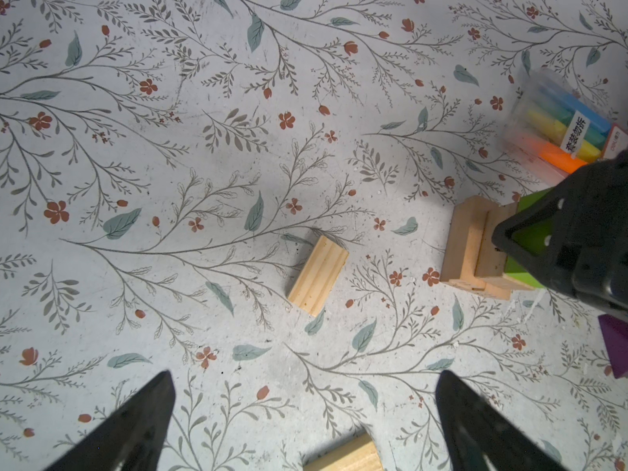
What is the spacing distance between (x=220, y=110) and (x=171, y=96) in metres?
0.045

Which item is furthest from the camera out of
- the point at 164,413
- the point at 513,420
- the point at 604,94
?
the point at 604,94

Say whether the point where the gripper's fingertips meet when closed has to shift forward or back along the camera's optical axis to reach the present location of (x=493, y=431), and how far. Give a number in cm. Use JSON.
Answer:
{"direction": "back", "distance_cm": 2.4}

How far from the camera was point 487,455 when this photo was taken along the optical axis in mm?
71

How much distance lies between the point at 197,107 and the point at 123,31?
0.096m

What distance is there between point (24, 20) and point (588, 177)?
438 mm

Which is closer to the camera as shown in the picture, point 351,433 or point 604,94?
point 351,433

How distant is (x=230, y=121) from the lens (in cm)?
24.6

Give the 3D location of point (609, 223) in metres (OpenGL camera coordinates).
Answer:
(0.144, 0.006, -0.135)

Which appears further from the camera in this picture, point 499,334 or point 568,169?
point 568,169

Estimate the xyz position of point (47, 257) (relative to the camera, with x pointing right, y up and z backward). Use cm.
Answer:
(-21.3, -1.7, -20.4)

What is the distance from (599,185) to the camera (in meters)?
0.142

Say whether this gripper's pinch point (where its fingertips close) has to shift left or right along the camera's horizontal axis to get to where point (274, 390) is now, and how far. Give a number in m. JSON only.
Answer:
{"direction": "left", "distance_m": 0.029}

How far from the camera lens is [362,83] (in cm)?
27.6

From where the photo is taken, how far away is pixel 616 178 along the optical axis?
13.5cm

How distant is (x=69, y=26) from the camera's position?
0.232 metres

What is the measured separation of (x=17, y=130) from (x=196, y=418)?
0.267 m

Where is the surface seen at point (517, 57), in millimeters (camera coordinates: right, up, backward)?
(235, 193, -317)

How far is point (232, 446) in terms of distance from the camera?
209 millimetres

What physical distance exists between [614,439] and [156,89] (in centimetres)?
53.6

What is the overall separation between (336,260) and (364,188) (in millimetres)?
75

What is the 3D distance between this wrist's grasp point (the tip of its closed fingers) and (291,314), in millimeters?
139

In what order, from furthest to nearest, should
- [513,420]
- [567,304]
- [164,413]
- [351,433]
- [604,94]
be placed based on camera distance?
[604,94], [567,304], [513,420], [351,433], [164,413]

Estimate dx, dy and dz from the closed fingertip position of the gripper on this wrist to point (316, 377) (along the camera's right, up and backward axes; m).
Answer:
(0.006, -0.063, -0.134)

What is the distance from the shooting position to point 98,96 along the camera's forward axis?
0.228 metres

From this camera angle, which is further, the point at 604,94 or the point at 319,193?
the point at 604,94

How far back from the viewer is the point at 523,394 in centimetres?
25.8
